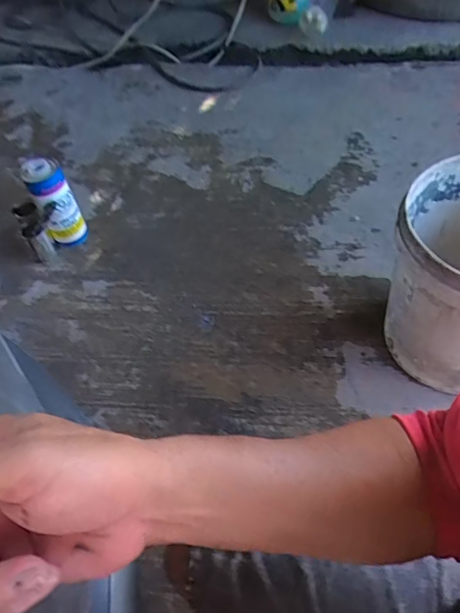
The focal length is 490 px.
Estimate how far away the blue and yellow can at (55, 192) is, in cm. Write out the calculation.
Opposite edges: (33, 157), (76, 243)
Actual size: about 22.0 cm
Apparent size = sqrt((76 - 33)^2 + (243 - 157)^2) = 96 px
Depth = focal length * actual size / apparent size = 490 * 22.0 / 96 = 112.3 cm
